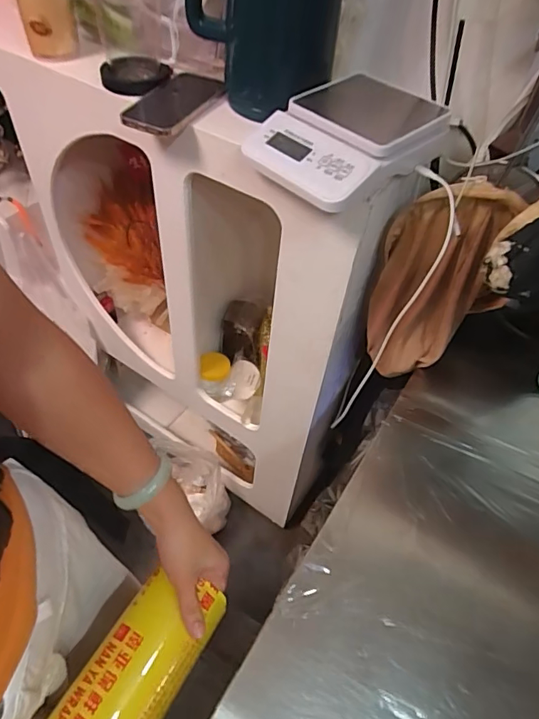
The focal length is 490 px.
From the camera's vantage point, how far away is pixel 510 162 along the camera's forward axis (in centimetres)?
55.4

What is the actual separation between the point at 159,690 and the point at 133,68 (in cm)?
78.0

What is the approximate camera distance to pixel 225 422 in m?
1.146

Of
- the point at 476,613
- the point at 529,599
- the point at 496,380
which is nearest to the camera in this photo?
the point at 496,380

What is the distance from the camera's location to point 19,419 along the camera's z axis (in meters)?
0.368

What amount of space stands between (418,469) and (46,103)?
781mm

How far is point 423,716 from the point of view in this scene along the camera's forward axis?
43.9 centimetres

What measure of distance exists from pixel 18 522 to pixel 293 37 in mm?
732

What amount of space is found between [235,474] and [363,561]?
39.9 cm

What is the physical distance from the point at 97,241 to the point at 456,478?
936mm

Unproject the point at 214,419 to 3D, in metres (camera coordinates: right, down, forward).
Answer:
(-0.131, 0.142, 1.164)

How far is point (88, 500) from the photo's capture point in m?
0.576

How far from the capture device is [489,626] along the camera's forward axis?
1.095 meters

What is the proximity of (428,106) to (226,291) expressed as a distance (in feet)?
1.963

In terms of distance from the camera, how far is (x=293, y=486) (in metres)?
1.214

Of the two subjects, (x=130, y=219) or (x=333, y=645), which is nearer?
(x=333, y=645)

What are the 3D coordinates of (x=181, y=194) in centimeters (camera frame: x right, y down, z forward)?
(-13.6, -25.4, 74.4)

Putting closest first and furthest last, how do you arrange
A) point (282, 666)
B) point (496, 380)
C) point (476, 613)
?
point (282, 666) < point (496, 380) < point (476, 613)

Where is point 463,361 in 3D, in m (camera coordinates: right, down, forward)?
(0.329, 0.002, 0.837)

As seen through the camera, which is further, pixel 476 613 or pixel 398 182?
pixel 476 613

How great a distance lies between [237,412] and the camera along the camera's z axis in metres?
1.141

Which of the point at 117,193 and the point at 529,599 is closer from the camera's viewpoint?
the point at 529,599

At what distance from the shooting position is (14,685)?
0.347 meters
